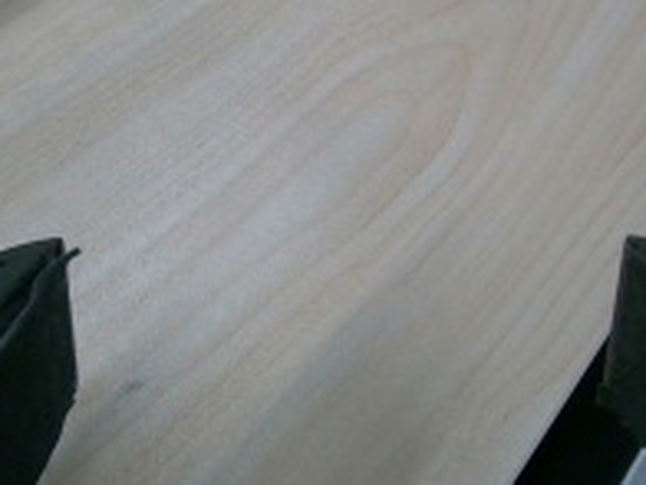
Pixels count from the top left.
[request] How far off is point (301, 278) from whoever took this picture (cm)? Digits only.
[reply] 13.3
[request] What's the spatial distance between point (100, 463) and point (255, 202) (cm)? Digits only.
[reply] 5.5
[request] Give the depth of point (100, 463) relative to the camera. Measure in cm. Digits only.
[reply] 11.1
[request] depth of point (426, 252)
Measure in cm. Digits only.
[reply] 14.2
[request] what depth is point (311, 318) at
Measure in cm. Digits only.
[reply] 13.0
